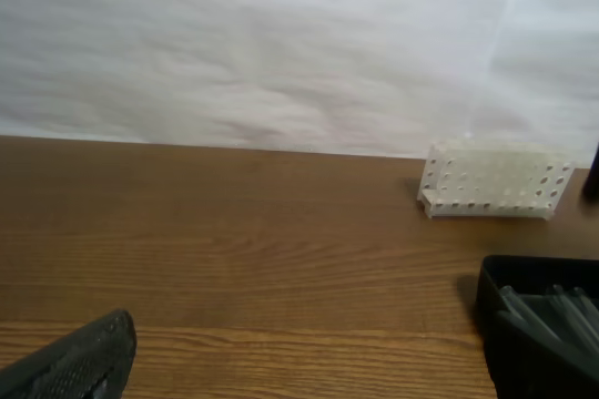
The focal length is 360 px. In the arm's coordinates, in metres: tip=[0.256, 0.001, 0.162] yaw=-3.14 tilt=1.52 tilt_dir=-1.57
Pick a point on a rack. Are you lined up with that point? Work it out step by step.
Rack: pixel (495, 183)
Going straight down, the gripper lands: below the picture
Error right in the picture ≈ 0.237 m
Error up in the picture ≈ 0.350 m
Picture right, in the arm's axes = (cos(yaw), sin(yaw)) = (cos(-3.14), sin(-3.14)) = (-1.000, -0.002)
Picture up, in the arm's axes = (-sin(yaw), cos(yaw)) = (0.002, -1.000)
Move = error right × picture right + error up × picture up = 0.237 × (-1.000, -0.002) + 0.350 × (0.002, -1.000) = (-0.236, -0.350) m
Goal = tip + move = (0.256, 0.001) + (-0.236, -0.350) = (0.020, -0.349) m
Length of the move = √((-0.236)² + (-0.350)²) = 0.422 m
Lined up (within 0.02 m)? 0.422 ≥ 0.02, so no
